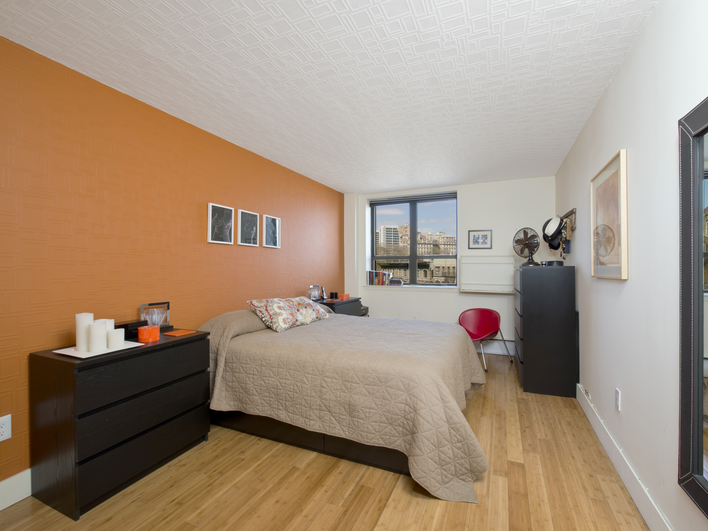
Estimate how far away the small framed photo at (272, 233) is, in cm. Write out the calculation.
Edge pixels: (271, 215), (271, 247)
Real size ≈ 35.7 cm
Size in pixels = 247 - 215 = 32 px
Focal length ≈ 310 px
Depth = focal length * real size / size in pixels = 310 * 35.7 / 32 = 345.8 cm
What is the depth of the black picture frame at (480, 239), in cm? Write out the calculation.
Edge pixels: (468, 239), (492, 239)
Real size ≈ 34.5 cm
Size in pixels = 492 - 468 = 24 px
Depth = focal length * real size / size in pixels = 310 * 34.5 / 24 = 445.6 cm
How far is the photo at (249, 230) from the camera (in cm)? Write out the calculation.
Edge pixels: (248, 211), (248, 245)
Real size ≈ 36.2 cm
Size in pixels = 245 - 211 = 34 px
Depth = focal length * real size / size in pixels = 310 * 36.2 / 34 = 330.1 cm
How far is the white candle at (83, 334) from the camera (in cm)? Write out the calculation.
Edge pixels: (84, 312), (84, 351)
Real size ≈ 21.9 cm
Size in pixels = 351 - 312 = 39 px
Depth = focal length * real size / size in pixels = 310 * 21.9 / 39 = 174.1 cm
